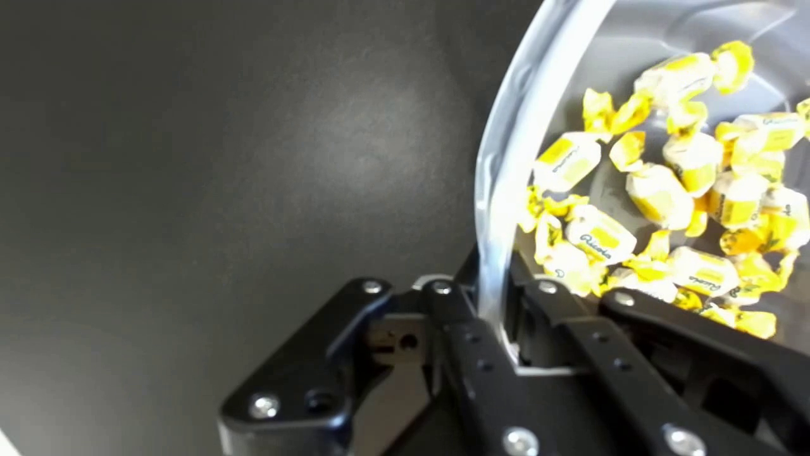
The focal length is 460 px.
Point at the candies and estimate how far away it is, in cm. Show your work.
Pixel: (692, 158)
Opposite edges: (682, 137), (714, 182)
Apparent span = sqrt((714 - 682)**2 + (182 - 137)**2) = 55 px
Physical span ~ 2.2 cm
Distance = focal length * physical span / apparent span = 460 * 2.2 / 55 = 18.4 cm
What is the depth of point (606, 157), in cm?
19.6
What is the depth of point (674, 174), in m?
0.190
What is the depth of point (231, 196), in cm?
26.3
